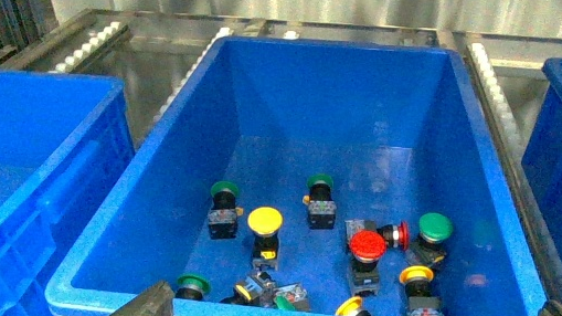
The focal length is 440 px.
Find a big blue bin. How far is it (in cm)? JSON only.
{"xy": [412, 122], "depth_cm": 73.3}
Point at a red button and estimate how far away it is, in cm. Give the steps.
Position in the image: (368, 244)
Opposite edges: (350, 245), (385, 245)
Apparent span = 385 − 350 = 35 px
Real span ≈ 4.0 cm
Distance = focal length × real span / apparent span = 440 × 4.0 / 35 = 50.3 cm
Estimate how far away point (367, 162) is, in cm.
72.9
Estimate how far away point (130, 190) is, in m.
0.39
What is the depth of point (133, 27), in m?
1.02
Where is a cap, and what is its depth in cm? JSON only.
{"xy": [264, 219], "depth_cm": 52.7}
